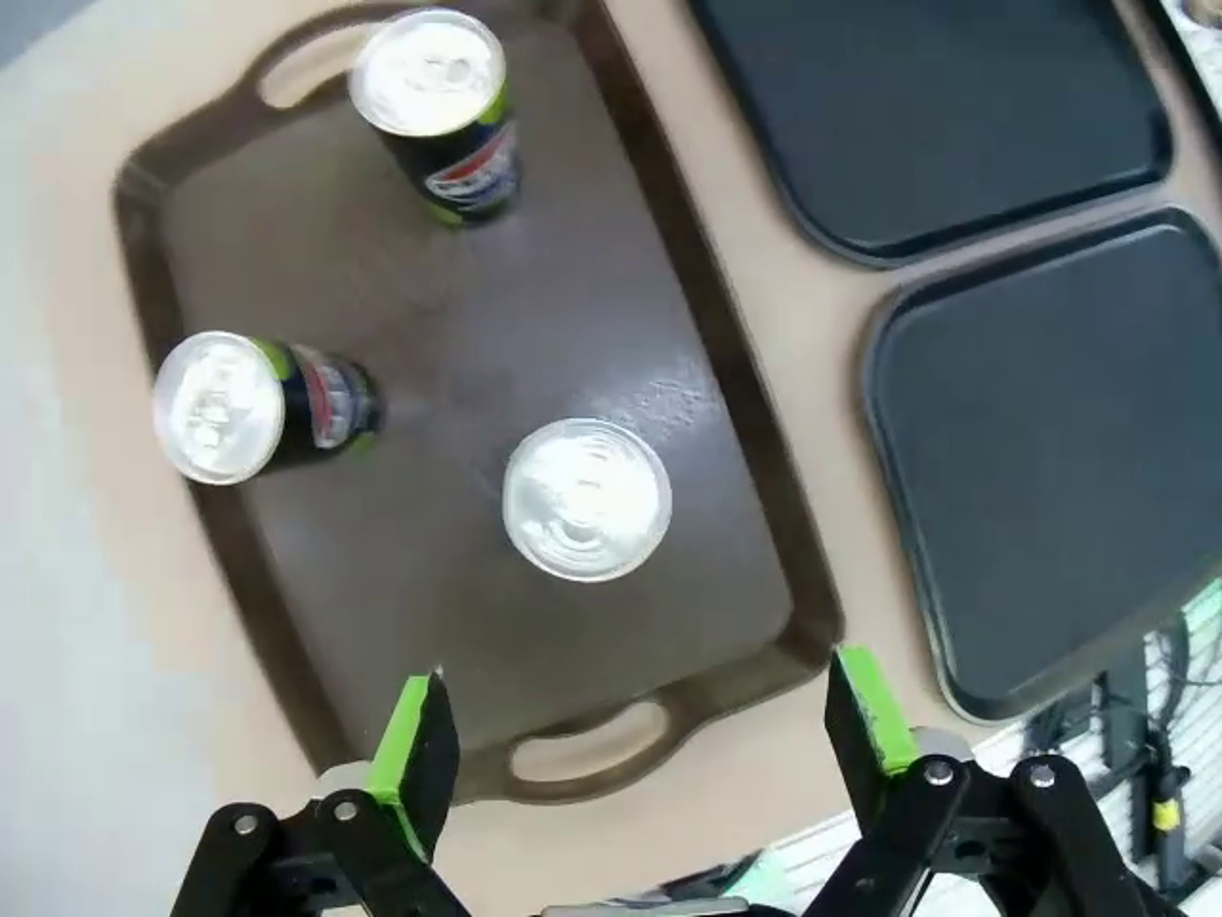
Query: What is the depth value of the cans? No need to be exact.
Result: ~0.22 meters
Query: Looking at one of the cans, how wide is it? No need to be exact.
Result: ~0.05 meters
